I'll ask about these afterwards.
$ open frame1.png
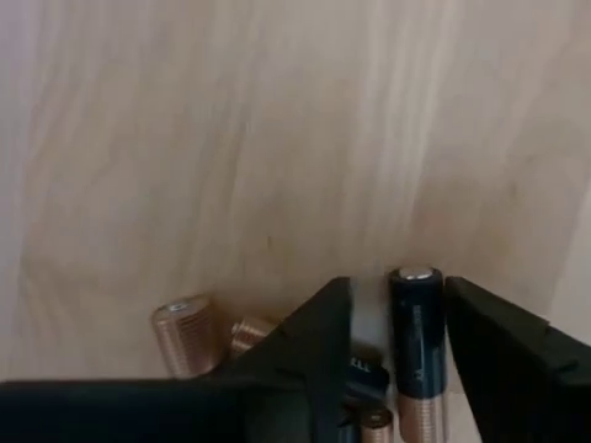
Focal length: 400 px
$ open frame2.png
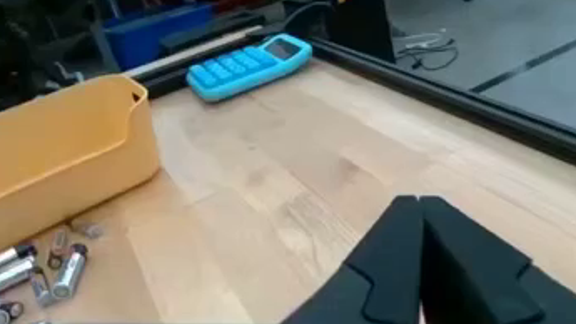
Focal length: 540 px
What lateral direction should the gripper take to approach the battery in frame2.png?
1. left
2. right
1.
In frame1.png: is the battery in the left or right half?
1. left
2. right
2.
